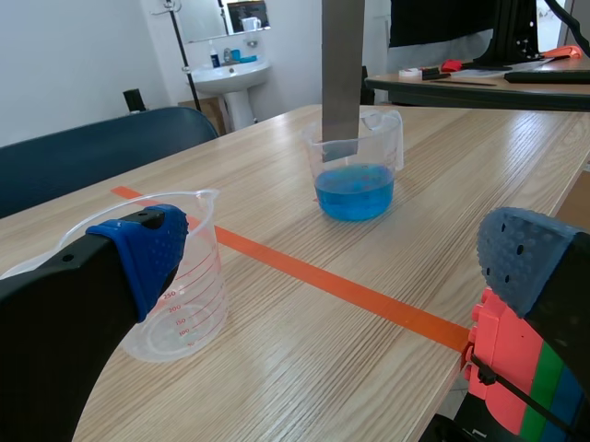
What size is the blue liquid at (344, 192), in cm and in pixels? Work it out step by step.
True size ≈ 7.5 cm
Endpoints: (316, 192), (393, 192)
Size in pixels = 393 - 316 = 77 px
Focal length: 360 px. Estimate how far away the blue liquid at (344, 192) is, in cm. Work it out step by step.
Distance from the camera = focal length * true size / size in pixels = 360 * 7.5 / 77 = 35.1 cm
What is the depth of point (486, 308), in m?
0.181
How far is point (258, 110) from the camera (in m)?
2.755
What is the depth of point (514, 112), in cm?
61.5
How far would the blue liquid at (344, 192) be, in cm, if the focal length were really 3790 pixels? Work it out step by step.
Distance from the camera = focal length * true size / size in pixels = 3790 * 7.5 / 77 = 369.2 cm
